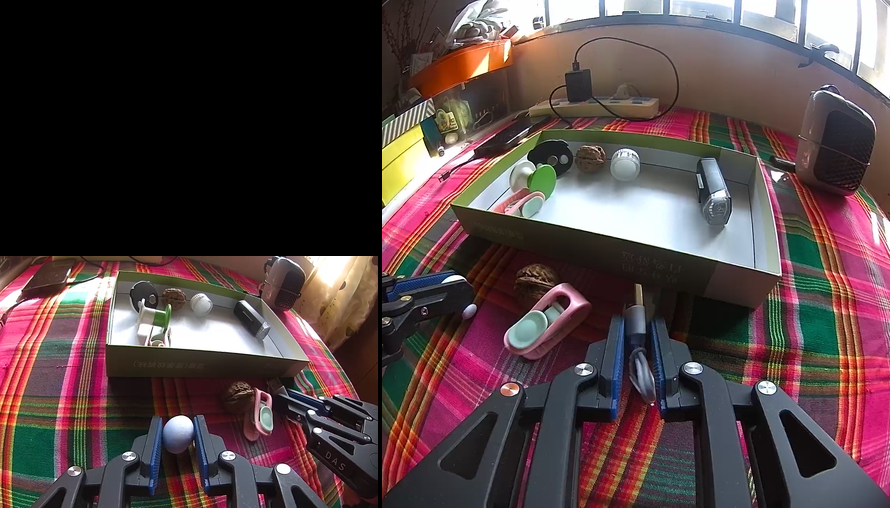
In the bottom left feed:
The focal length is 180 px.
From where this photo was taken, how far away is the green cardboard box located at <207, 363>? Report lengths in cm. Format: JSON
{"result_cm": 15.3}
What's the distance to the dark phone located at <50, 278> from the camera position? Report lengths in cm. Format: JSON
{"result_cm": 20.3}
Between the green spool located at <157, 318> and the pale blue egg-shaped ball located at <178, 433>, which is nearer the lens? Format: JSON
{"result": "pale blue egg-shaped ball"}
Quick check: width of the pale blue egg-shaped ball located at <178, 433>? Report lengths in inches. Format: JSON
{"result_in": 1.0}
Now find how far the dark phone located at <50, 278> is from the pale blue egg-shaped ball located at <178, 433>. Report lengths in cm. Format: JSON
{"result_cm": 29.1}
